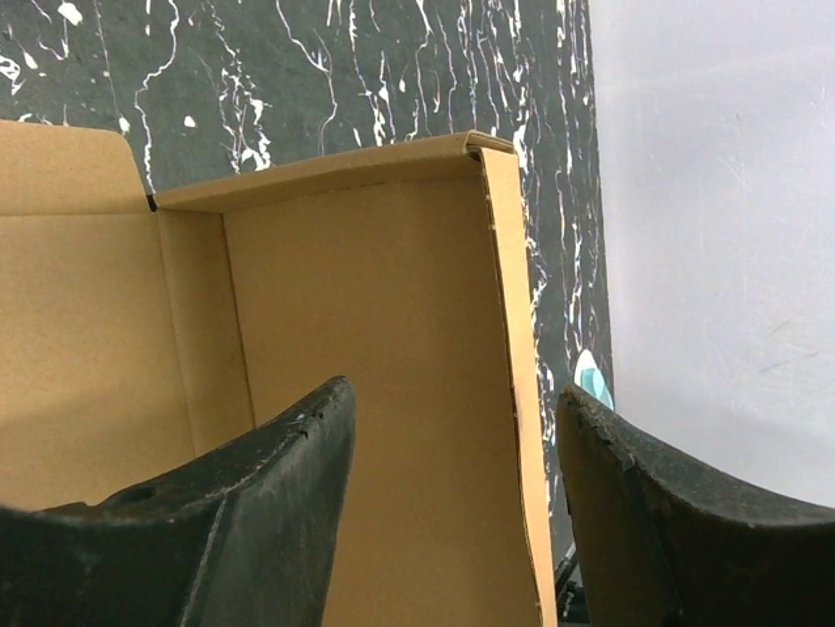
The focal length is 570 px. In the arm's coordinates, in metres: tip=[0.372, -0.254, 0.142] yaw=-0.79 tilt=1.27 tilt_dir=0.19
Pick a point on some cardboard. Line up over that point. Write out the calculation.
Cardboard: pixel (134, 326)
Where the gripper would land: (159, 371)
Error right in the picture ≈ -0.010 m
Error up in the picture ≈ 0.017 m
Picture right, in the arm's axes = (cos(yaw), sin(yaw)) = (cos(-0.79), sin(-0.79)) = (0.704, -0.710)
Picture up, in the arm's axes = (-sin(yaw), cos(yaw)) = (0.710, 0.704)
Move = error right × picture right + error up × picture up = -0.010 × (0.704, -0.710) + 0.017 × (0.710, 0.704) = (0.005, 0.019) m
Target = tip + move = (0.372, -0.254) + (0.005, 0.019) = (0.377, -0.235) m
Distance to move = √(0.005² + 0.019²) = 0.01965 m
Lined up before the move (within 0.02 m)? 0.01965 < 0.02, so yes
